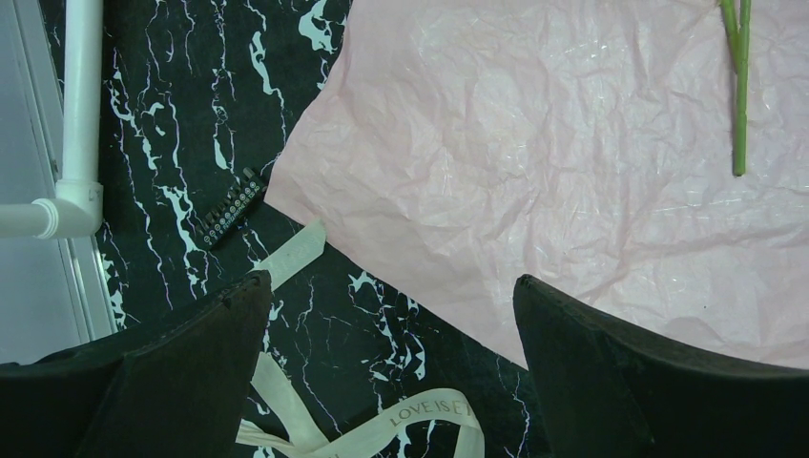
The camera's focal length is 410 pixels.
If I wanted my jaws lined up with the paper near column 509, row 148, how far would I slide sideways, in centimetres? right 8.2 cm
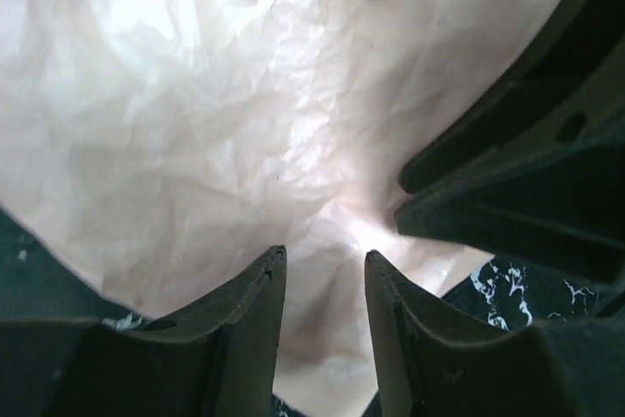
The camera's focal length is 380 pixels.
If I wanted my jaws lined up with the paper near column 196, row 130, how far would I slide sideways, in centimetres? left 4.2 cm
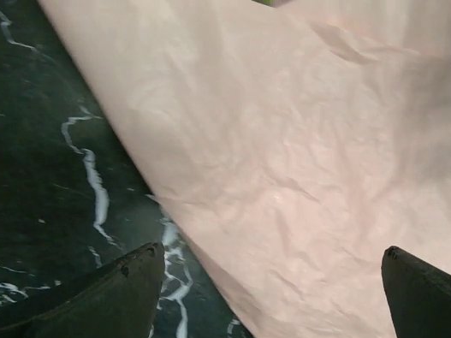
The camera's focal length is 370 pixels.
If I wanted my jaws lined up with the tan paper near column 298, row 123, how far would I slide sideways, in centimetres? right 1.6 cm
